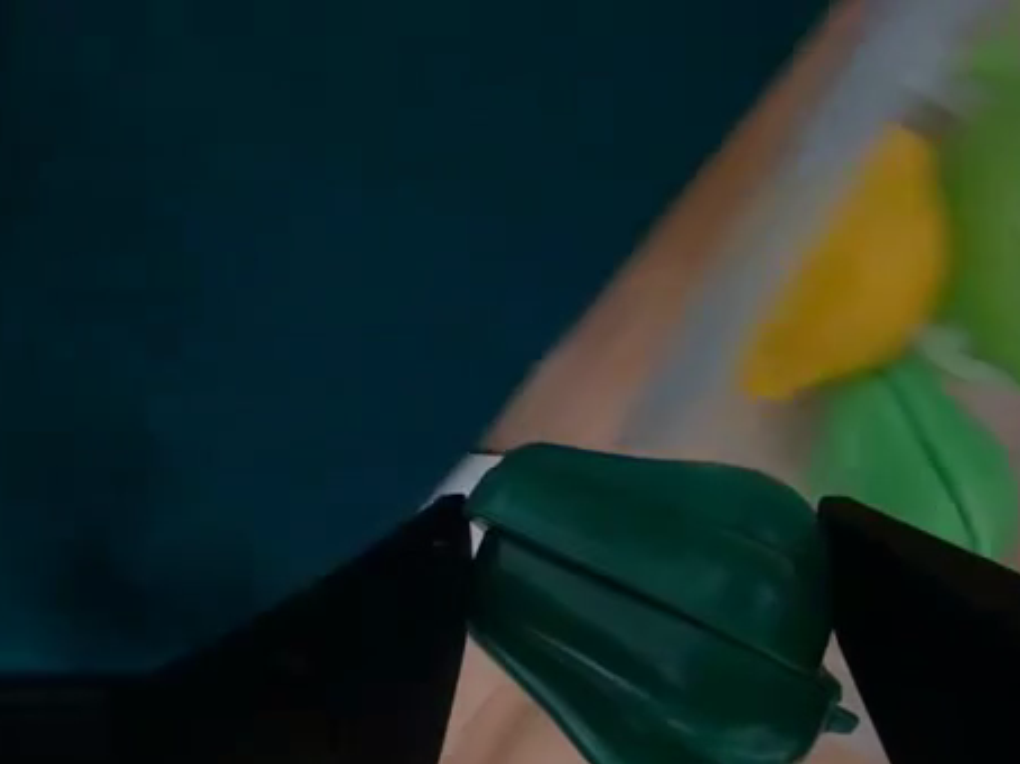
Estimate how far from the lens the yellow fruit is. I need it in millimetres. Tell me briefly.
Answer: Estimated at 142mm.
